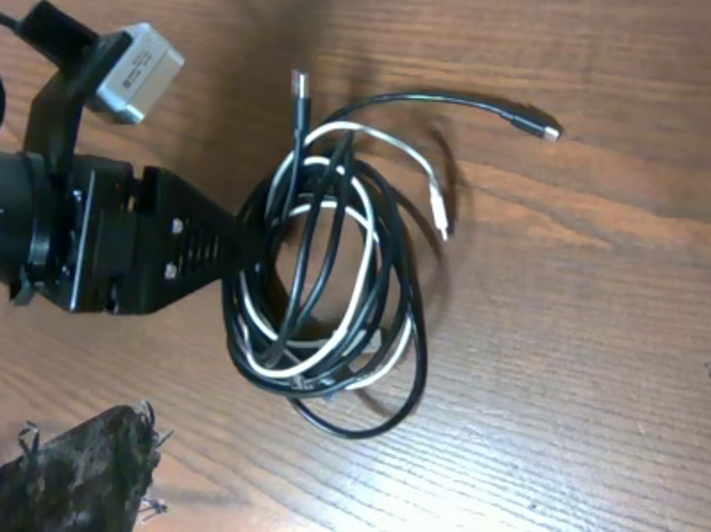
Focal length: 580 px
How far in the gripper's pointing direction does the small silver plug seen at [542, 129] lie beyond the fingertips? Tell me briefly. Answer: 9.0 inches along the approach axis.
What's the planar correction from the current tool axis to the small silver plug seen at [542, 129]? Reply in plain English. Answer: 2.3 inches to the right and 0.1 inches up, then it's aligned.
